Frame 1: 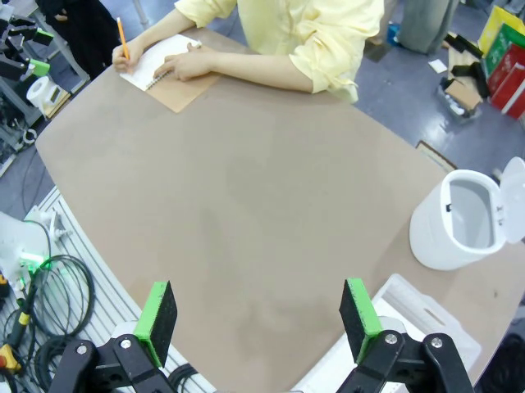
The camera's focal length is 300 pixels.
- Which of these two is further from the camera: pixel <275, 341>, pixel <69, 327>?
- Pixel <69, 327>.
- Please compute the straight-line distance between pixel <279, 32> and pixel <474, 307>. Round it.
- 31 in.
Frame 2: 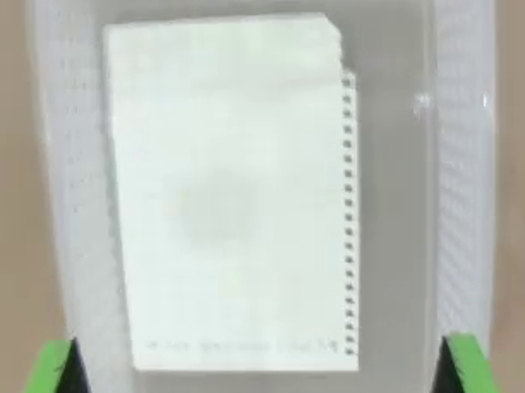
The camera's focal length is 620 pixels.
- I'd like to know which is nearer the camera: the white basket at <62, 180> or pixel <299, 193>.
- The white basket at <62, 180>.
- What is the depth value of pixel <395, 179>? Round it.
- 14 in.
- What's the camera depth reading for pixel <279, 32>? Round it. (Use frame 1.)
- 27 in.
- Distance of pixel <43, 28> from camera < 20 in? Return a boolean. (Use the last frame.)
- True
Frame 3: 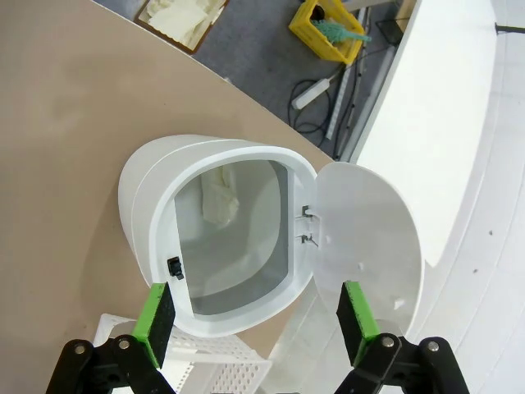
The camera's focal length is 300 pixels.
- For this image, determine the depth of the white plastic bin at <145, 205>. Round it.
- 6 in.
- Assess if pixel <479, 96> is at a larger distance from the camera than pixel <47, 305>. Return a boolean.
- True
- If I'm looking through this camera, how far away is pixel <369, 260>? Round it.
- 6 in.
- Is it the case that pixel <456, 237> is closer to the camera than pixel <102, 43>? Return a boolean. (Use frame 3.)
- False
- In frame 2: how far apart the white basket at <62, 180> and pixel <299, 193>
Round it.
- 5 in.
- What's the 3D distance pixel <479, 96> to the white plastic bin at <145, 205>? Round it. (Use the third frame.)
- 41 in.
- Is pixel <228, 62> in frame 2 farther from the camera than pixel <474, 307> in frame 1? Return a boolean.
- False
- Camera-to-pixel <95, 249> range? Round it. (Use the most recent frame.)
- 10 in.
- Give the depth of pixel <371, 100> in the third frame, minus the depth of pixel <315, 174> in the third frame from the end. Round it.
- 47 in.
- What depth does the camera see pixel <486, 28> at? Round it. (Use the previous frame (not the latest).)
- 11 in.
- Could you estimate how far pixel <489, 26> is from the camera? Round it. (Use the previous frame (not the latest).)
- 10 in.
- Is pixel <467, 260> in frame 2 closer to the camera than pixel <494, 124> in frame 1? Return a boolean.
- True
